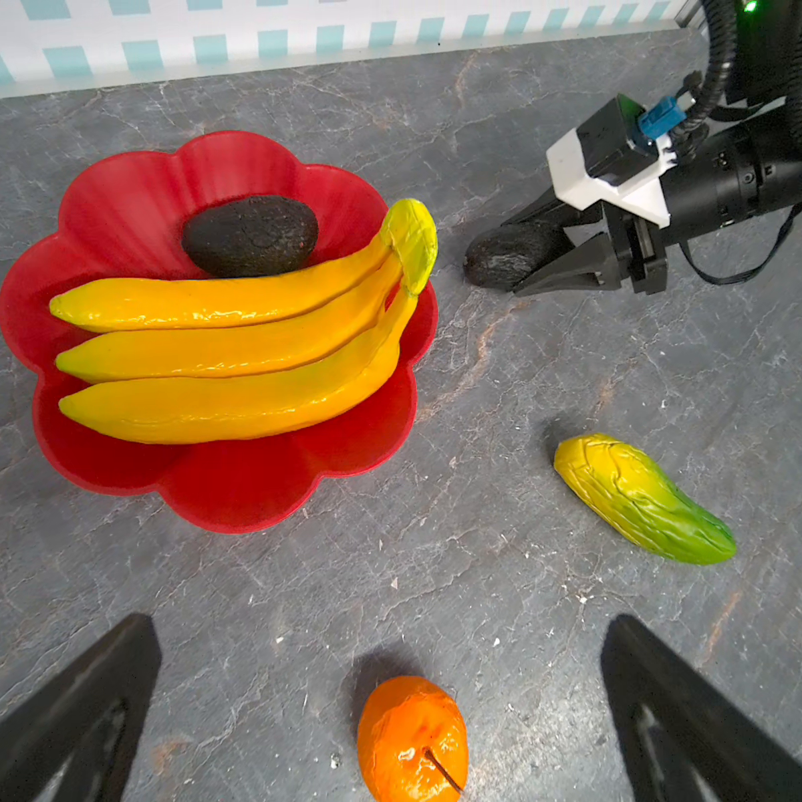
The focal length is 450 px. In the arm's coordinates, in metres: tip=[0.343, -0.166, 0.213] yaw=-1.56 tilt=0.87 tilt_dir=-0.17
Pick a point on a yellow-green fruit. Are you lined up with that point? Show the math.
Yellow-green fruit: at (617, 480)
Where the gripper would land, going straight down: (305, 606)
Error right in the picture ≈ 0.202 m
Error up in the picture ≈ 0.070 m
Picture right, in the arm's axes = (cos(yaw), sin(yaw)) = (cos(-1.56), sin(-1.56)) = (0.011, -1.000)
Picture up, in the arm's axes = (-sin(yaw), cos(yaw)) = (1.000, 0.011)
Move = error right × picture right + error up × picture up = 0.202 × (0.011, -1.000) + 0.070 × (1.000, 0.011) = (0.072, -0.201) m
Target = tip + move = (0.343, -0.166) + (0.072, -0.201) = (0.415, -0.367) m
Distance to move = √(0.072² + (-0.201)²) = 0.214 m
Lined up (within 0.02 m)? 0.214 ≥ 0.02, so no
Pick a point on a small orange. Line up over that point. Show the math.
Small orange: at (412, 733)
Where the gripper would land, going straight down: (305, 606)
Error right in the picture ≈ 0.055 m
Error up in the picture ≈ -0.056 m
Picture right, in the arm's axes = (cos(yaw), sin(yaw)) = (cos(-1.56), sin(-1.56)) = (0.011, -1.000)
Picture up, in the arm's axes = (-sin(yaw), cos(yaw)) = (1.000, 0.011)
Move = error right × picture right + error up × picture up = 0.055 × (0.011, -1.000) + (-0.056) × (1.000, 0.011) = (-0.055, -0.056) m
Target = tip + move = (0.343, -0.166) + (-0.055, -0.056) = (0.288, -0.222) m
Distance to move = √((-0.055)² + (-0.056)²) = 0.078 m
Lined up already (within 0.02 m)? 0.078 ≥ 0.02, so no
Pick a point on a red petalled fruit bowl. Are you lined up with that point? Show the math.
Red petalled fruit bowl: at (234, 486)
Where the gripper would land, going straight down: (305, 606)
Error right in the picture ≈ -0.046 m
Error up in the picture ≈ 0.061 m
Picture right, in the arm's axes = (cos(yaw), sin(yaw)) = (cos(-1.56), sin(-1.56)) = (0.011, -1.000)
Picture up, in the arm's axes = (-sin(yaw), cos(yaw)) = (1.000, 0.011)
Move = error right × picture right + error up × picture up = -0.046 × (0.011, -1.000) + 0.061 × (1.000, 0.011) = (0.060, 0.047) m
Target = tip + move = (0.343, -0.166) + (0.060, 0.047) = (0.403, -0.119) m
Distance to move = √(0.060² + 0.047²) = 0.076 m
Lined up (within 0.02 m)? 0.076 ≥ 0.02, so no
